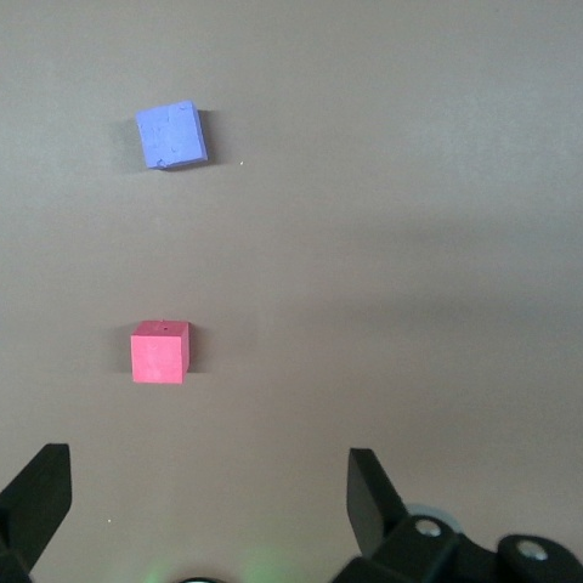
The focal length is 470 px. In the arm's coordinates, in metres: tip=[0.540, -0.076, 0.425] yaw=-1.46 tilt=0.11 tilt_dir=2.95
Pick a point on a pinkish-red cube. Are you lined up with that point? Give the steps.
Pinkish-red cube: at (158, 340)
Going straight down, the gripper lands at: (242, 279)
Error right in the picture ≈ -0.098 m
Error up in the picture ≈ -0.063 m
Picture right, in the arm's axes = (cos(yaw), sin(yaw)) = (cos(-1.46), sin(-1.46)) = (0.111, -0.994)
Picture up, in the arm's axes = (-sin(yaw), cos(yaw)) = (0.994, 0.111)
Move = error right · picture right + error up · picture up = -0.098 · (0.111, -0.994) + (-0.063) · (0.994, 0.111) = (-0.073, 0.090) m
New position = tip + move = (0.540, -0.076) + (-0.073, 0.090) = (0.467, 0.014) m
Length of the move = √((-0.073)² + 0.090²) = 0.116 m
Lined up (within 0.02 m)? 0.116 ≥ 0.02, so no
